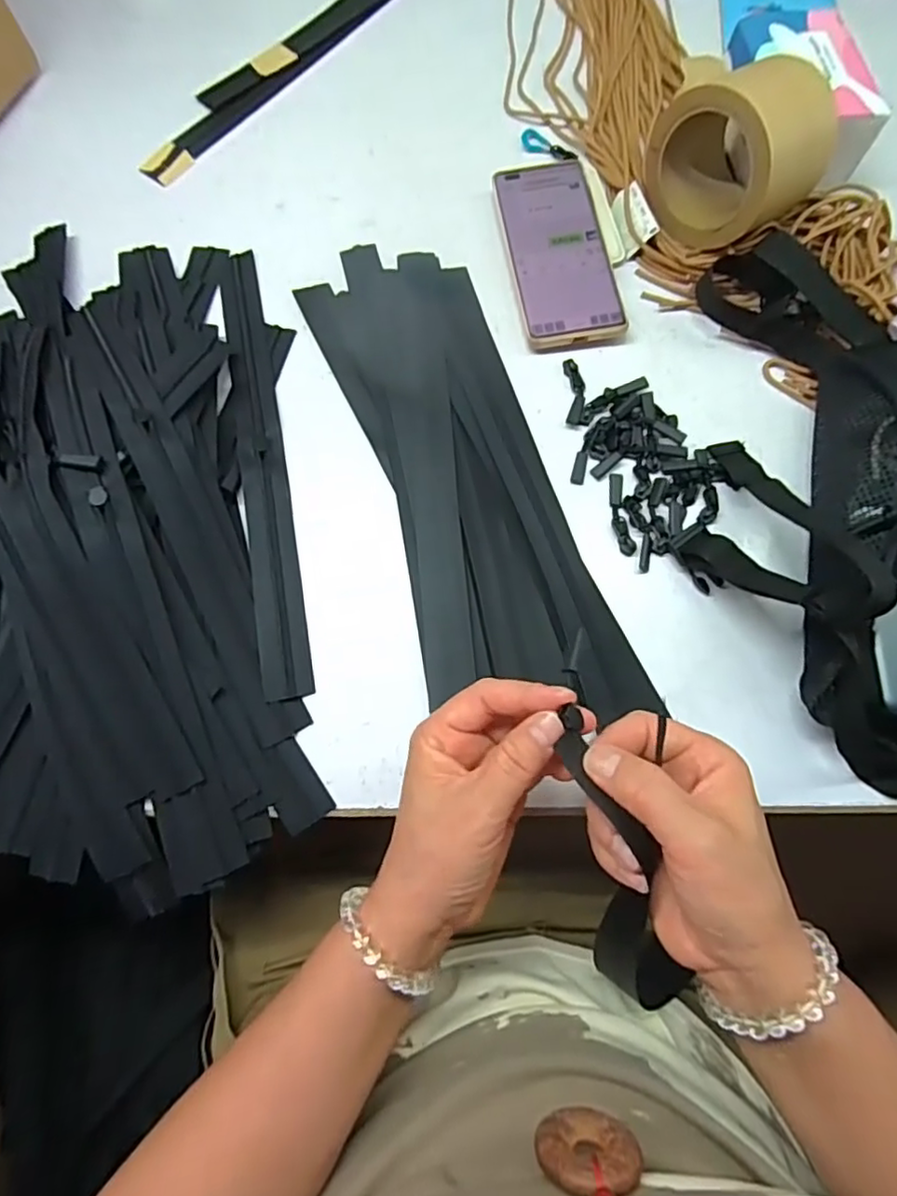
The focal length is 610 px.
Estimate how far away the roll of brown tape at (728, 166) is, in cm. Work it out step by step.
Edges: (705, 59), (705, 252)
Actual size ≈ 14.4 cm
Size in pixels = 252 − 59 = 193 px
Distance = focal length × actual size ÷ size in pixels = 610 × 14.4 ÷ 193 = 45.5 cm
